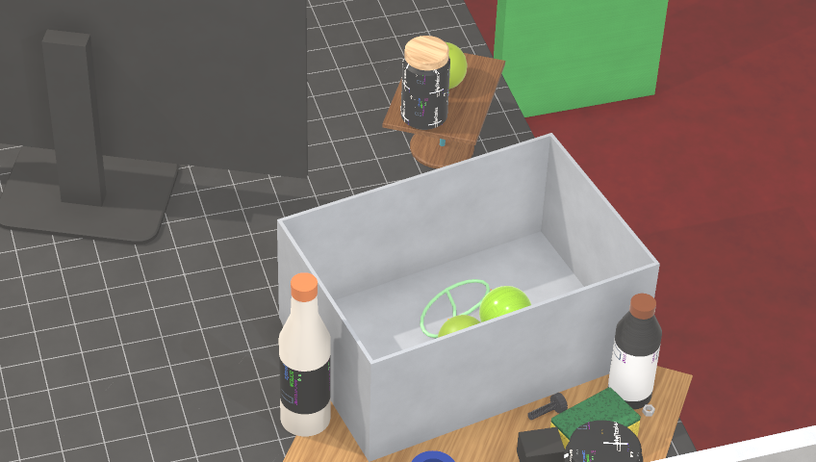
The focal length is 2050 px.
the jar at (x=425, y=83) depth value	2.6 m.
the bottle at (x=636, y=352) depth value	2.4 m.
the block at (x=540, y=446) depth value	2.4 m.
